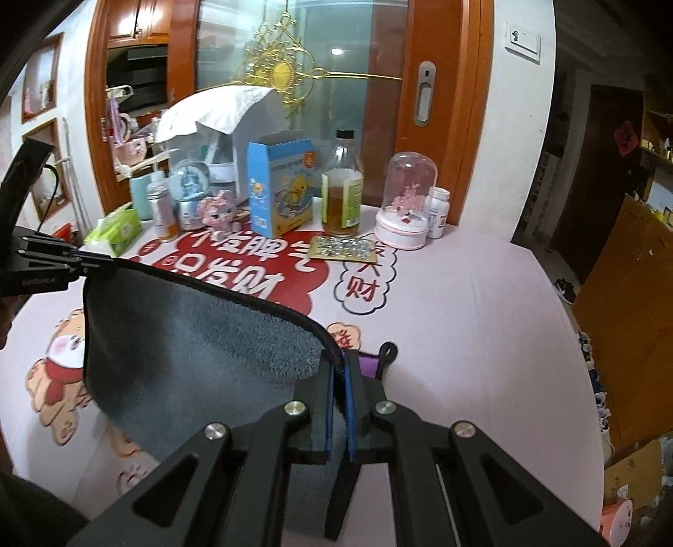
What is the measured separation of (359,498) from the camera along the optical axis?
168 mm

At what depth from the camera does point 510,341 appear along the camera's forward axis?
309mm

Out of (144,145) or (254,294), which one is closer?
(254,294)

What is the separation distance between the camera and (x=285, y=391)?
152 mm

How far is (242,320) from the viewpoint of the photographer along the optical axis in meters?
0.16

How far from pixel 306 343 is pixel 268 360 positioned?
0.110 ft

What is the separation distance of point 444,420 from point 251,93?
2.226ft

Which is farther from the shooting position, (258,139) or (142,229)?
(142,229)

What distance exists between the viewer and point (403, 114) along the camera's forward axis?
0.48 m

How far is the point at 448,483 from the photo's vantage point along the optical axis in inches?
2.17

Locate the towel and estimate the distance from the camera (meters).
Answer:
[189,349], 0.181 meters

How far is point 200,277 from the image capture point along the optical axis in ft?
1.24

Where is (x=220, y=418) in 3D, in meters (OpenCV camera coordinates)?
(-0.095, 0.104, 0.174)

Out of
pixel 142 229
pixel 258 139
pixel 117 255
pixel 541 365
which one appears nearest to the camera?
pixel 541 365

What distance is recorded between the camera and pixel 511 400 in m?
0.24

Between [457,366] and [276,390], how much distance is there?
0.737 ft

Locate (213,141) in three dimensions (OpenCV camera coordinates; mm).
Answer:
(-282, -337, 466)

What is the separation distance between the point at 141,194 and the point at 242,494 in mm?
709
